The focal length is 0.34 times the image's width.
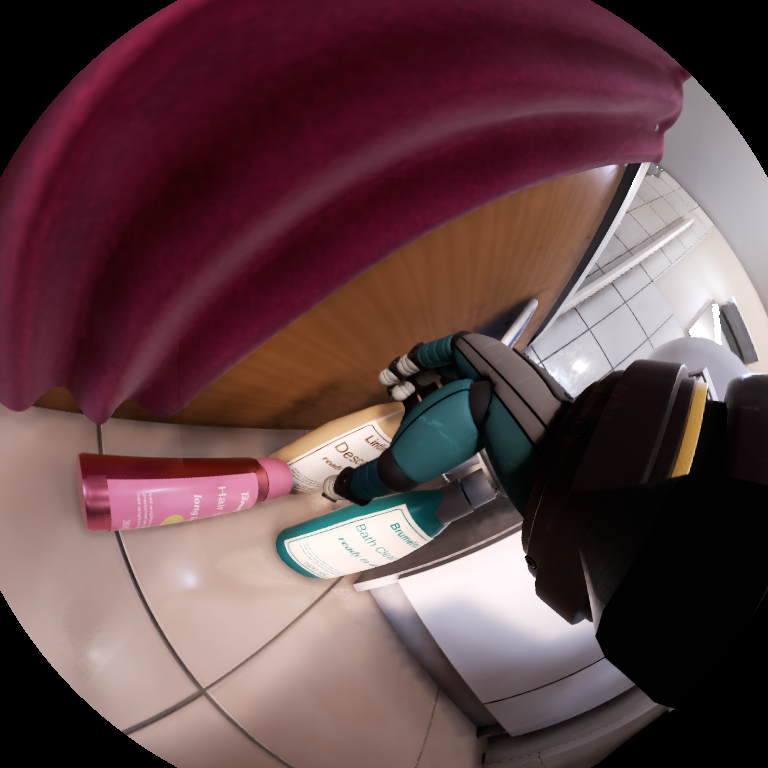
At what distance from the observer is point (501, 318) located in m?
0.386

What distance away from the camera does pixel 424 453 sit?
8.0cm

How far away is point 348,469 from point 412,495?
131 millimetres

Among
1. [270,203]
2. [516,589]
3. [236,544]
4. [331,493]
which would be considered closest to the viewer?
[270,203]

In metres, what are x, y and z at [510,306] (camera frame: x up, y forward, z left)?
(0.117, 0.354, -0.191)

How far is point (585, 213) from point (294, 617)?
53.8 cm

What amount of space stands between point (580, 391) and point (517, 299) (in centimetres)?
58.5

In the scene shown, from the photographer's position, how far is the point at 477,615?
0.224 m

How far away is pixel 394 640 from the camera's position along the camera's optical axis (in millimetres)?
270

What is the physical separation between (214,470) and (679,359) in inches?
32.65

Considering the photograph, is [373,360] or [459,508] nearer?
[459,508]

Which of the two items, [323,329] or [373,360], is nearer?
[323,329]

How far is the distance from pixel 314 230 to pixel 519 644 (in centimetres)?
48.2

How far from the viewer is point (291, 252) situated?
0.350ft

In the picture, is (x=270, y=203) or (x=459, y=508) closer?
(x=270, y=203)

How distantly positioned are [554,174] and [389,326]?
19.3cm

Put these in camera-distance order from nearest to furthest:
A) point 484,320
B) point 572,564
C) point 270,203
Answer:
point 572,564, point 270,203, point 484,320

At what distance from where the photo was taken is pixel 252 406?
259 mm

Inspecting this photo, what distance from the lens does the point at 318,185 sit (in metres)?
0.074

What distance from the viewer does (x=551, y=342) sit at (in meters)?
0.744

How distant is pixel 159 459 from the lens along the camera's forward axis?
0.138 metres

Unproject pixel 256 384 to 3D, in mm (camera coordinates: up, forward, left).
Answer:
(0, 224, 118)

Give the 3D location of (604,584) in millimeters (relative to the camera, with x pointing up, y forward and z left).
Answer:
(-14, 10, -15)
